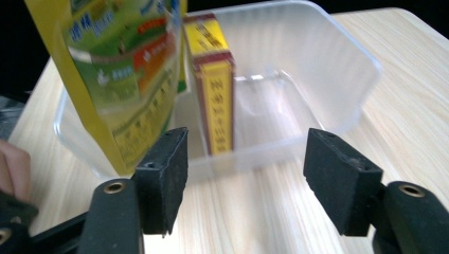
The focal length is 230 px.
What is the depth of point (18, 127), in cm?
27.1
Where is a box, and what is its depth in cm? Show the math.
Location: (210, 55)
Edges: (194, 87), (233, 78)
Size in the image = √((233 − 194)² + (87 − 78)²) = 40 px
Actual size ≈ 2.5 cm
Depth = focal length × actual size ÷ size in the image = 230 × 2.5 ÷ 40 = 14.4 cm
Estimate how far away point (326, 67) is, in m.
0.24
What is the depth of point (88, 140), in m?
0.18
